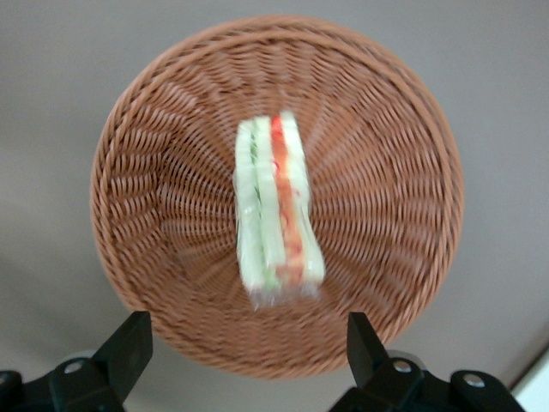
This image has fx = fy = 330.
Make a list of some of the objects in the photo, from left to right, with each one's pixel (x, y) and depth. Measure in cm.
1. wrapped sandwich: [280, 257]; 19.1 cm
2. brown wicker basket: [383, 160]; 29.2 cm

